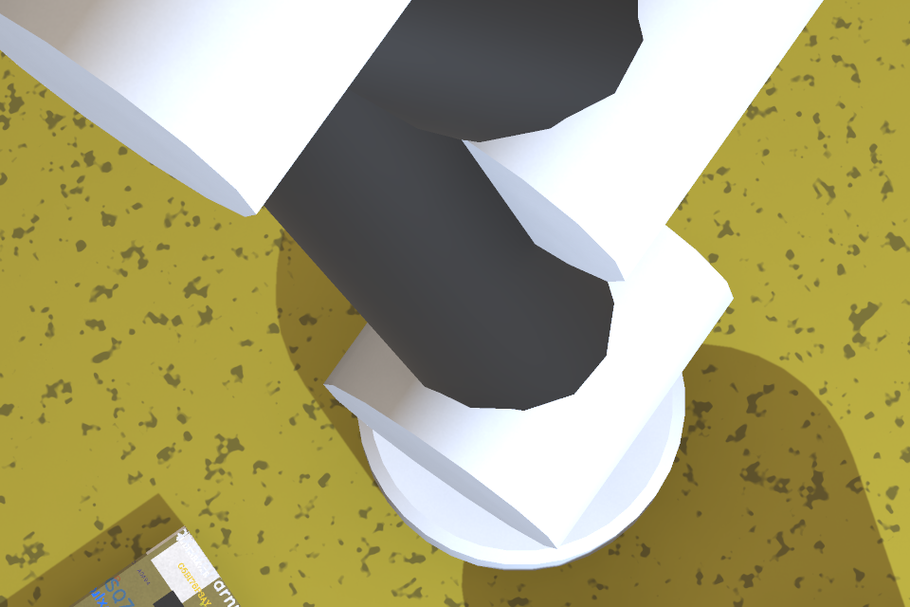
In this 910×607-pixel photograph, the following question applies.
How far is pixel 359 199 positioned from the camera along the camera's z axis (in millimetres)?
832

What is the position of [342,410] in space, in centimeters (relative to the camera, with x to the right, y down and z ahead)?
(-3.6, 3.4, 119.6)

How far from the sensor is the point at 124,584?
1177mm

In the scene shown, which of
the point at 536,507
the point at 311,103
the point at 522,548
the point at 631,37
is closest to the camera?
the point at 311,103

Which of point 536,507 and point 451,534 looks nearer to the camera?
point 536,507

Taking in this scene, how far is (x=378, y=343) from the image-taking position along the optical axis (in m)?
1.003

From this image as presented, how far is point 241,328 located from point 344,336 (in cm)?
3.4

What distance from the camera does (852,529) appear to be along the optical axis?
3.903ft

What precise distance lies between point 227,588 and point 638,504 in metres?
0.134

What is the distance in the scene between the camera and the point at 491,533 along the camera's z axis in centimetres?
115.5

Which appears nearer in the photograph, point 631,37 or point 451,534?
point 631,37

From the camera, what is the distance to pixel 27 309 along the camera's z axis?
3.939 ft

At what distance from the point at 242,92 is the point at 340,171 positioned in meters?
0.083

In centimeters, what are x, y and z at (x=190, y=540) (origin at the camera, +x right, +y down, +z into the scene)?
(-8.4, 7.5, 117.9)

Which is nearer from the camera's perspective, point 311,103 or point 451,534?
point 311,103

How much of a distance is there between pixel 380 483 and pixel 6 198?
159 mm

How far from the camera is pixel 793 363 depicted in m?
1.197

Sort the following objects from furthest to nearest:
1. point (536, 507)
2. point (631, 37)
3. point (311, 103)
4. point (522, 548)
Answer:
point (522, 548) → point (536, 507) → point (631, 37) → point (311, 103)

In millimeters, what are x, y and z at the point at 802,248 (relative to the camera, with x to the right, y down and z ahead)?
(113, -18, 1203)

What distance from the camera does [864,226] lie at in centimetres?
120.4

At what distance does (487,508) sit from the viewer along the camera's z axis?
3.429 ft

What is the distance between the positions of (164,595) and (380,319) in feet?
0.920

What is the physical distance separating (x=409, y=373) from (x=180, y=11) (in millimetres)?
277
